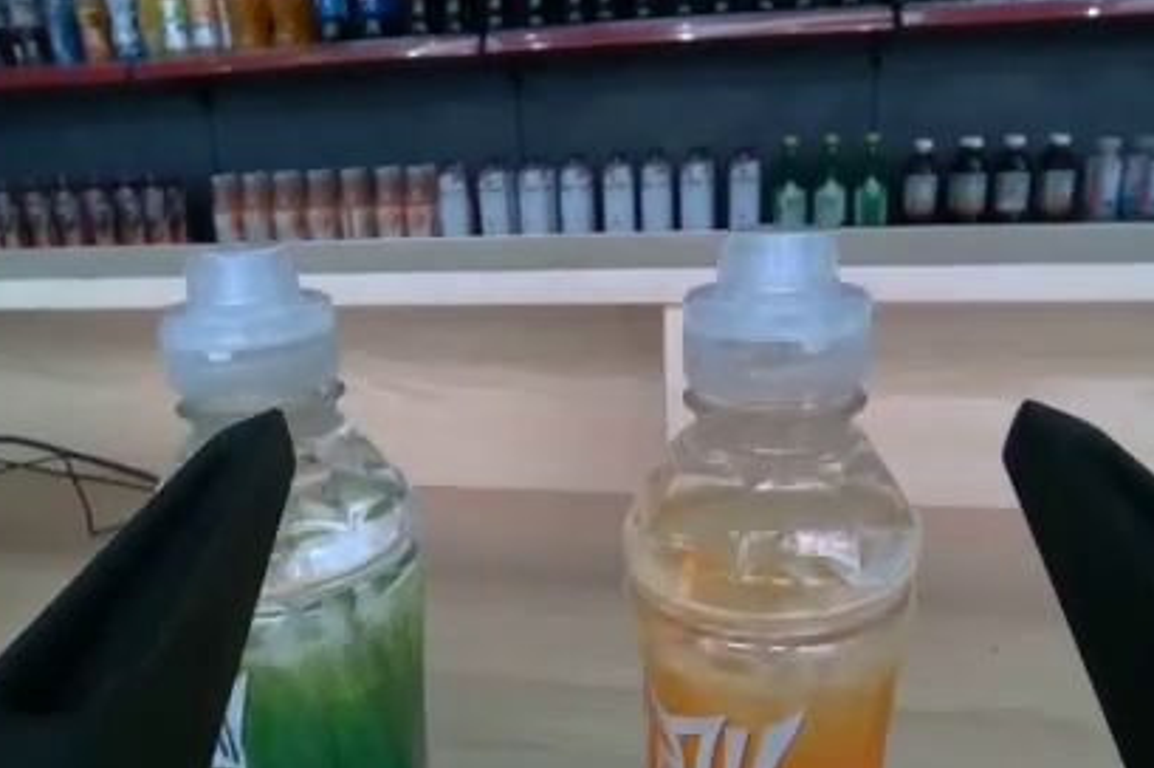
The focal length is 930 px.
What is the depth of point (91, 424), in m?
0.743
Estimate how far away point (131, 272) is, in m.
0.582
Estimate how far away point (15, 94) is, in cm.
212.5
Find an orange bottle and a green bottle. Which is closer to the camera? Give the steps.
Orange bottle: pixel (771, 645), depth ≈ 18.1 cm
Green bottle: pixel (297, 670), depth ≈ 21.9 cm
Comparison: 18.1 < 21.9
Closer: orange bottle
